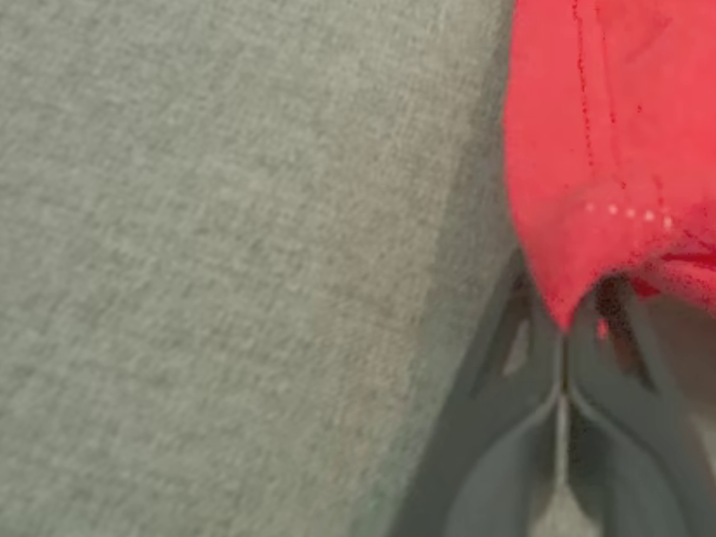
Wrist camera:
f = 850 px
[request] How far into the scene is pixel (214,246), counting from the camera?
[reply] roughly 12.8 centimetres
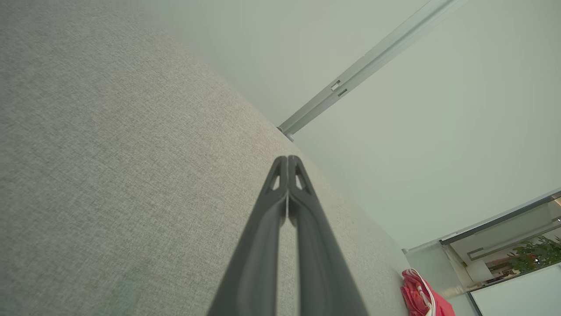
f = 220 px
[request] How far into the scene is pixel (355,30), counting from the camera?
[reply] roughly 60.5 centimetres
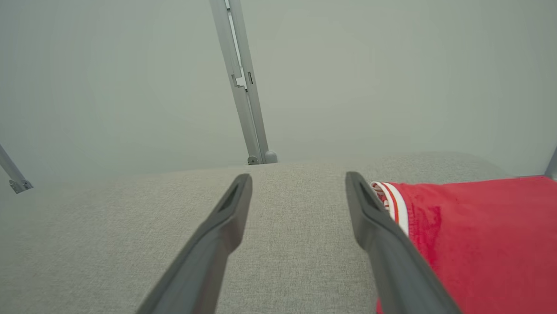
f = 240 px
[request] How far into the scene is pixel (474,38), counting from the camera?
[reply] roughly 57.9 centimetres
